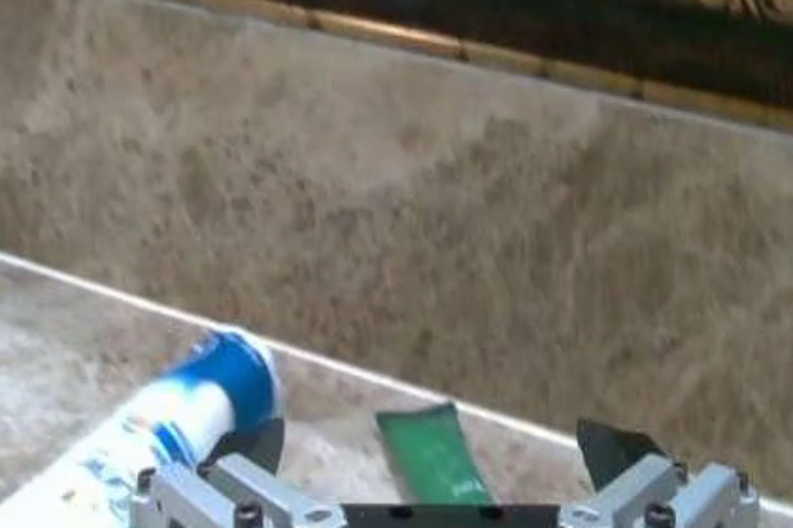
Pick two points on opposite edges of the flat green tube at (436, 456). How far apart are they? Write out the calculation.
Real span ≈ 3.1 cm
Opposite edges: (396, 473), (468, 444)
Apparent span = √((468 - 396)² + (473 - 444)²) = 78 px
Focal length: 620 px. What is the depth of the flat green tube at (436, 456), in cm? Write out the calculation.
Depth = focal length · real span / apparent span = 620 · 3.1 / 78 = 24.6 cm
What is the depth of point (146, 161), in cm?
32.0
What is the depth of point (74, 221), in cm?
33.9
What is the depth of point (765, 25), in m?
0.23
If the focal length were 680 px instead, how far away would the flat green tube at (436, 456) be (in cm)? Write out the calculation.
Depth = focal length · real span / apparent span = 680 · 3.1 / 78 = 27.0 cm
